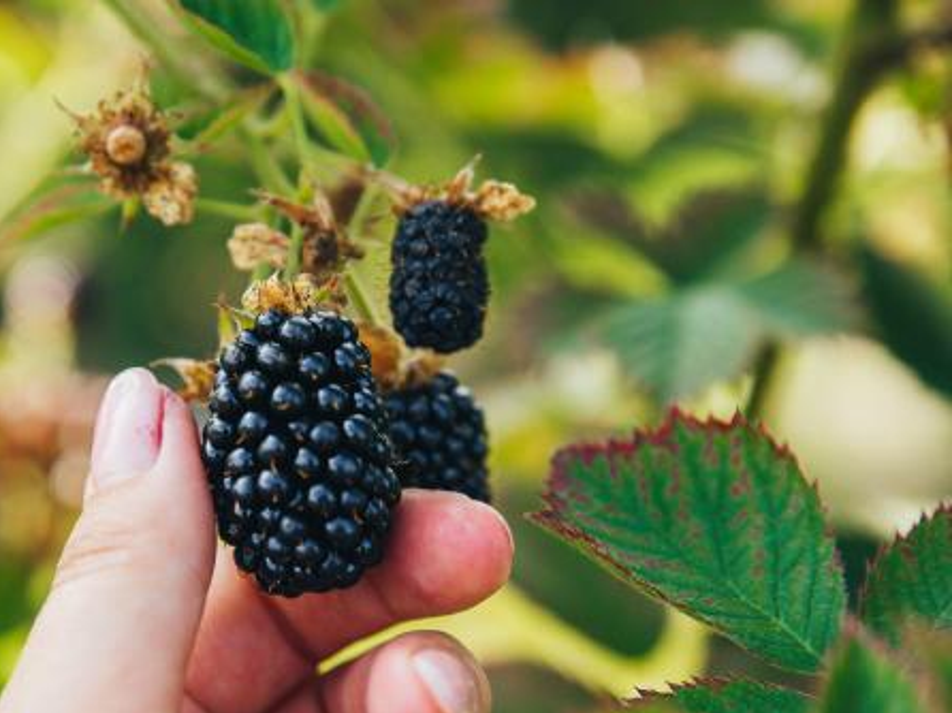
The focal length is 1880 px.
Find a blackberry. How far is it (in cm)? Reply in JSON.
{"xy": [299, 453], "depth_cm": 23.3}
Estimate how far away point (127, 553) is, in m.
0.245
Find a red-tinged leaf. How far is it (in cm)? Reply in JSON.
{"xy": [707, 530], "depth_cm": 23.1}
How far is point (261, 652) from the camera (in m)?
0.302
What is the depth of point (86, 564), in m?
0.249
